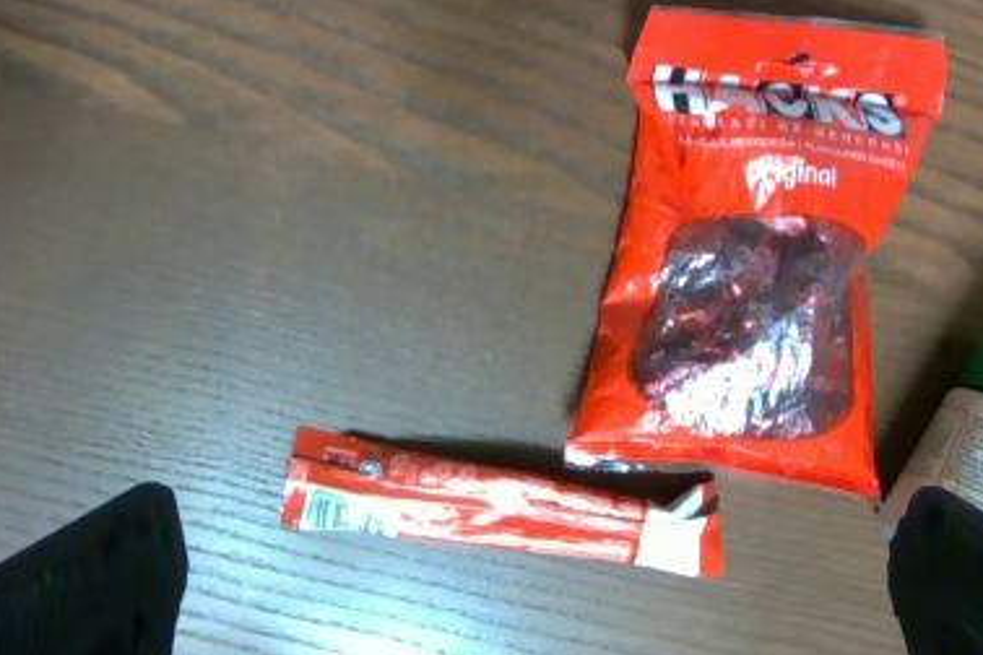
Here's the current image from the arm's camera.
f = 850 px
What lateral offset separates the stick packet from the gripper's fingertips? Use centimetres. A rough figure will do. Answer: Left 1 cm.
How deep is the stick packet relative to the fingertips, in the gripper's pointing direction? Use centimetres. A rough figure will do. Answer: 15 cm.
